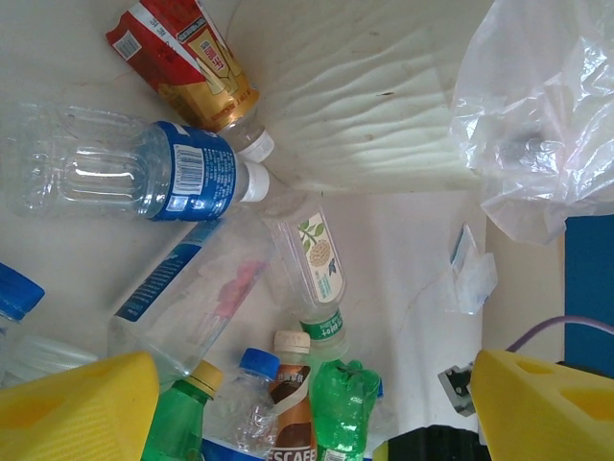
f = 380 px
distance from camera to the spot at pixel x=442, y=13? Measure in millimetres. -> 184 millimetres
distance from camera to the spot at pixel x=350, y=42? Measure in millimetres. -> 225 millimetres
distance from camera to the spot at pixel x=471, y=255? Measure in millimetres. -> 683 millimetres
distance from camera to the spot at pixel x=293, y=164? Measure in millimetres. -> 325 millimetres
